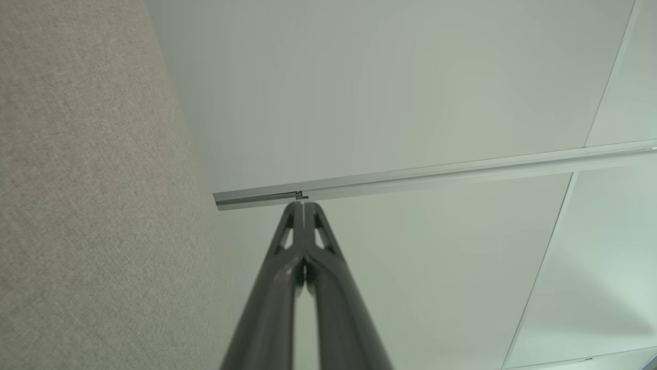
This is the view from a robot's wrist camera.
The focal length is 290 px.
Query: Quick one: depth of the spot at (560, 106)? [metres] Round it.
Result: 0.73 metres
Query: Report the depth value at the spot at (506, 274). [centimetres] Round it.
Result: 101 centimetres
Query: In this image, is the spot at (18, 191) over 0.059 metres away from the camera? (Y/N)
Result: Y
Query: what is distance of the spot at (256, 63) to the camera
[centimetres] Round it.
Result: 61 centimetres
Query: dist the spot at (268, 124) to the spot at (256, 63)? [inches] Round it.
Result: 5 inches
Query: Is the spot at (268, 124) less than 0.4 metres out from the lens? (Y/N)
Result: N
